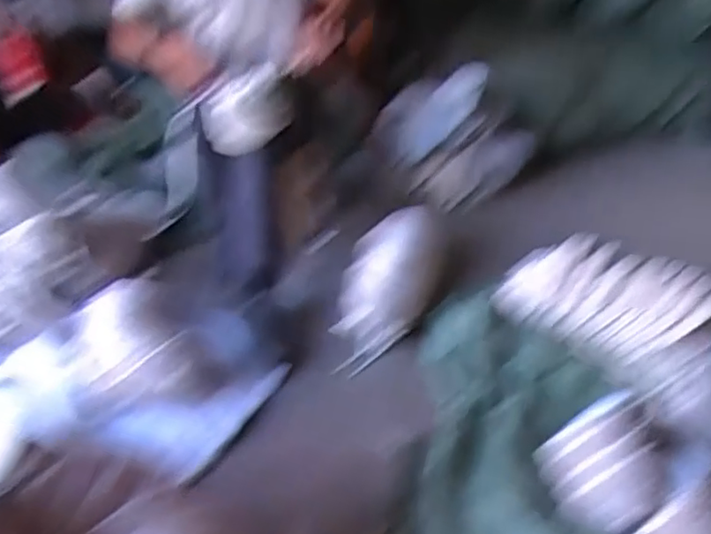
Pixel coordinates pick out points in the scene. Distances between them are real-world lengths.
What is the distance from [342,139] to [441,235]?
792mm

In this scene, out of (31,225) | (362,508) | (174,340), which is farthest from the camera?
(31,225)

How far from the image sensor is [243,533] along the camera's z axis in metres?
0.969

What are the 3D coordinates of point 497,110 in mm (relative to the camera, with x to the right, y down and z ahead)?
(478, -512, 2101)

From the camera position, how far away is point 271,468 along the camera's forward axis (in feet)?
3.688

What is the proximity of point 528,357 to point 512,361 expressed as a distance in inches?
1.76

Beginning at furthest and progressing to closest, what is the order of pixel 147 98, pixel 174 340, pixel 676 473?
pixel 147 98
pixel 174 340
pixel 676 473

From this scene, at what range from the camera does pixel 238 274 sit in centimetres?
165.5

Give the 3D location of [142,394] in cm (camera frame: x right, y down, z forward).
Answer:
(-43.1, 26.5, 129.8)

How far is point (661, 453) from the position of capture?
0.915m

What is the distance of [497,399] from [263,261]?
764 mm

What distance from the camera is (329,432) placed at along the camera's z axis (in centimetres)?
122.1

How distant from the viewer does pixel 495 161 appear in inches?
85.06

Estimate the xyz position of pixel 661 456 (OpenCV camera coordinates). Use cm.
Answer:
(48.5, 30.0, 91.2)

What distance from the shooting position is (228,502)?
0.996m

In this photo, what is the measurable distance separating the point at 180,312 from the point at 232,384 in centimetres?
46.9

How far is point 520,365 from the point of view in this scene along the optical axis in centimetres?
128.4

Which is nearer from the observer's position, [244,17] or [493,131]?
[244,17]

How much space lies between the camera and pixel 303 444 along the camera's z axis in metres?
1.195

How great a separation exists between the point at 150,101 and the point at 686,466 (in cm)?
210.2

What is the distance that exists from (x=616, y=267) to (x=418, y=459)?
0.622 meters

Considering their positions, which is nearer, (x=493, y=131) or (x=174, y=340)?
(x=174, y=340)

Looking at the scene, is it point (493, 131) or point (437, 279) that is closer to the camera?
point (437, 279)
